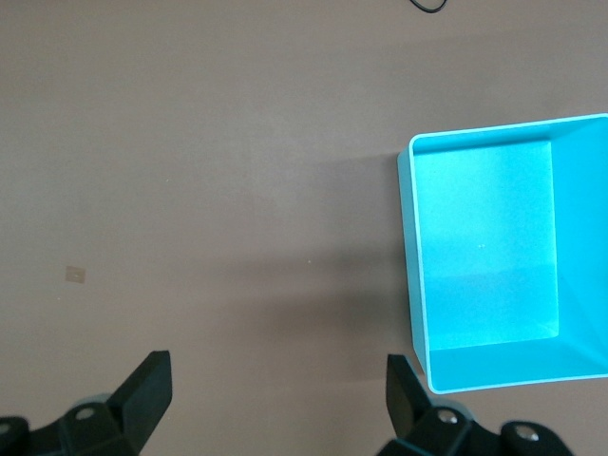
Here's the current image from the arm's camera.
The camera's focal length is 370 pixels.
how far away is point (486, 202) from the camera in this shot
No need to be exact.
53 cm

distance from camera to point (373, 32)? No need to be exact.
51 cm

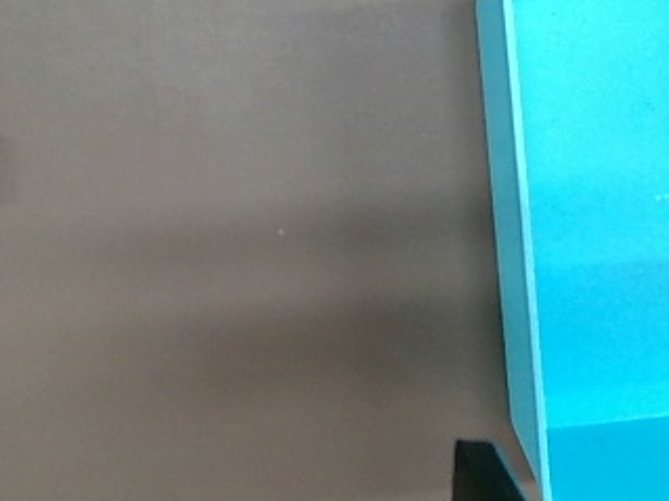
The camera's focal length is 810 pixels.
how far away is point (265, 499) from the camera in this shot
No need to be exact.
58 cm

distance from camera to point (193, 485)? No need to be exact.
57 cm

